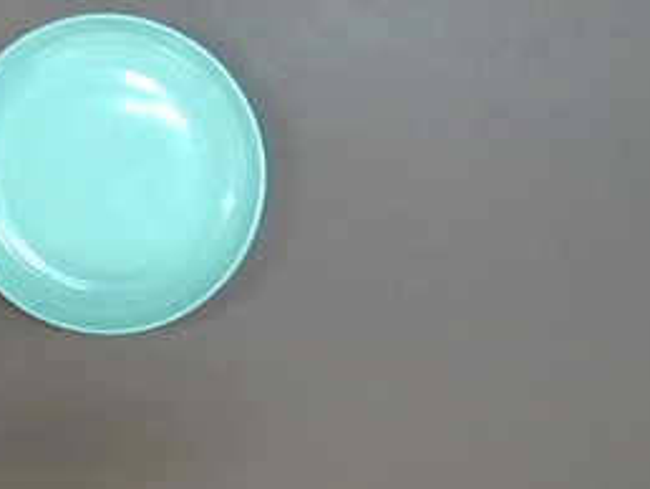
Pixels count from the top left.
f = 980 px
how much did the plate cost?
I can't tell the plate's price from a photo.
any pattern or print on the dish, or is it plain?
It's plain with no printed pattern, just some shiny reflections on the surface.
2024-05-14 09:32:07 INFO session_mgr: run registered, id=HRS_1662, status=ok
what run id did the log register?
The registered run id is HRS_1662.
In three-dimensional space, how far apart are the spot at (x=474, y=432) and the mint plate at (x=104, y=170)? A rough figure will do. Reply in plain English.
Straight-line distance, the spot at (x=474, y=432) to the mint plate at (x=104, y=170): 12 in.
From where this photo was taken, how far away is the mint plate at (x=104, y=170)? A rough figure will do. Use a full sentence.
The image puts the mint plate at (x=104, y=170) at a depth of 24 in.
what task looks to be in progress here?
No clear task is visible, just a plate sitting on a bare grey surface.
